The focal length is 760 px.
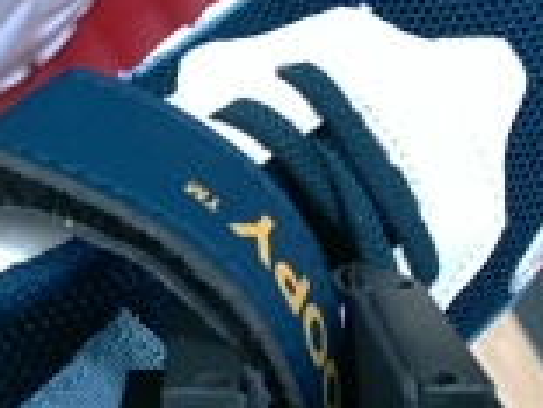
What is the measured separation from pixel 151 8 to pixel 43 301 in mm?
128

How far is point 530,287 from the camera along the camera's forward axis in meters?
1.378

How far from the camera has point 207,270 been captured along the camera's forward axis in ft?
0.272

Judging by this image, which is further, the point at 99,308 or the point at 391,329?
the point at 99,308

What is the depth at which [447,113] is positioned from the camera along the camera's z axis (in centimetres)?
15.4

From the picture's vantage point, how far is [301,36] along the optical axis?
0.151 meters

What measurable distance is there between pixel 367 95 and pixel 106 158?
0.070 meters

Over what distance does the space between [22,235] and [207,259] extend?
1.25 inches

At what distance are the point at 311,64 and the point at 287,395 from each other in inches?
2.98

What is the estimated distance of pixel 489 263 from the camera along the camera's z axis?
0.541 feet

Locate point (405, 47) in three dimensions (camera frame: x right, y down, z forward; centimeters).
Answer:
(2.6, -3.1, 15.6)

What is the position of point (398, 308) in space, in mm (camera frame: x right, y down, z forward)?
(15, 13, 93)

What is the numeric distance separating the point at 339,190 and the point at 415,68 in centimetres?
3.9

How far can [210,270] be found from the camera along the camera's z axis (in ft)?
0.272

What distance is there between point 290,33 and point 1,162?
0.259 feet

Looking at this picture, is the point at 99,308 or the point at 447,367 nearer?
the point at 447,367

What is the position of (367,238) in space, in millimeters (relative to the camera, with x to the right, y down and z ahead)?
(16, 6, 130)

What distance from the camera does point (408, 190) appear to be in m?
0.143

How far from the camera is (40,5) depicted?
7.51 inches

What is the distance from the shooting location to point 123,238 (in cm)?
8.7
